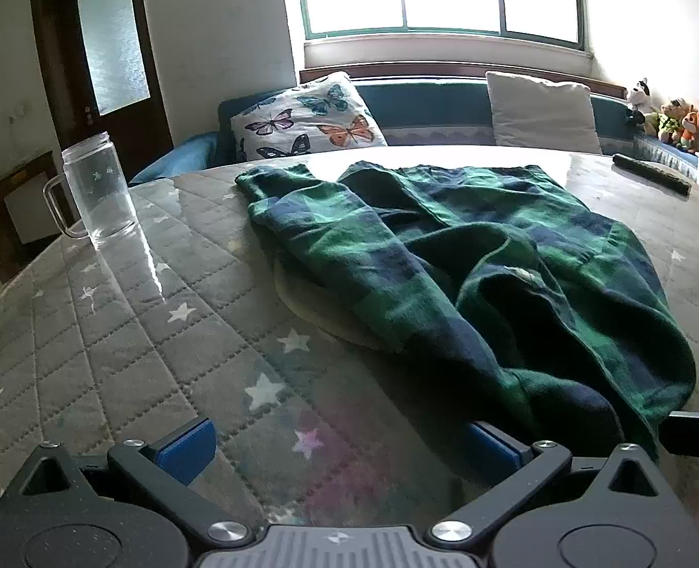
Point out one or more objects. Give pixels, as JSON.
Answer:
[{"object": "shirt", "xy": [466, 275]}]

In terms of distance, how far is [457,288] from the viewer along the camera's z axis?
0.845 ft

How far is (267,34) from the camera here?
5.582 ft

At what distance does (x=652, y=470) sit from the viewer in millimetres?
63

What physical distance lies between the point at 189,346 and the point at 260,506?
134 millimetres

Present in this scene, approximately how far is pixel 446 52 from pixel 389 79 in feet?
2.616

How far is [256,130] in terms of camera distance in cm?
158.9

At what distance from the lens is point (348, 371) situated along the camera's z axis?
0.218 m

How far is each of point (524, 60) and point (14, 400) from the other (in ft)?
9.752

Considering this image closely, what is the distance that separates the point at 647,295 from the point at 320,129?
5.132 feet

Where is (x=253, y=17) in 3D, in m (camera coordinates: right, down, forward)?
(-0.488, -1.431, 1.639)

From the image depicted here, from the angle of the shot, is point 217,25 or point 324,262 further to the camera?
point 217,25

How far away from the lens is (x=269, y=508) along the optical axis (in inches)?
5.91

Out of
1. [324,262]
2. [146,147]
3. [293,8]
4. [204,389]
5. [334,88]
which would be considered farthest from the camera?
[146,147]

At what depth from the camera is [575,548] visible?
0.047 meters

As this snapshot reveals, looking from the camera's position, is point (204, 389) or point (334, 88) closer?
point (204, 389)

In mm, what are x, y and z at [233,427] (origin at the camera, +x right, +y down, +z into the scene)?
(-63, 76, 190)

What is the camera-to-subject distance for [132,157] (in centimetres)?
220.5
